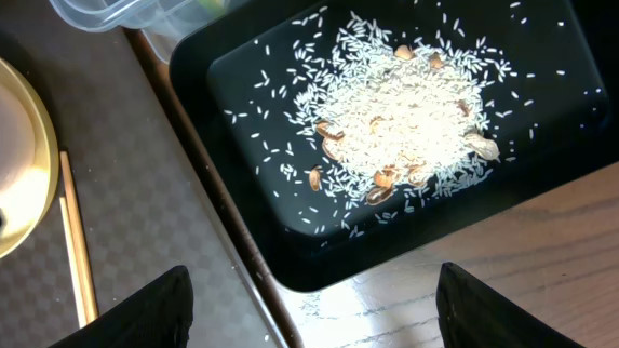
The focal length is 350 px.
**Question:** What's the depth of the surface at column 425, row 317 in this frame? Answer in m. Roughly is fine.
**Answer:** ~0.28 meters

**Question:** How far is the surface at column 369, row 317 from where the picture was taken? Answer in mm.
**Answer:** ~286 millimeters

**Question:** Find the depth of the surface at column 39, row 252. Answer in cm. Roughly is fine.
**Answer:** ~30 centimeters

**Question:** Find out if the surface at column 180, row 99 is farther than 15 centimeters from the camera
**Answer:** Yes

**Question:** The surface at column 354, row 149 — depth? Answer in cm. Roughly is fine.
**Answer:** ~26 centimeters

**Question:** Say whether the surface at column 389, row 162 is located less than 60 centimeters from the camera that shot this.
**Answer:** Yes

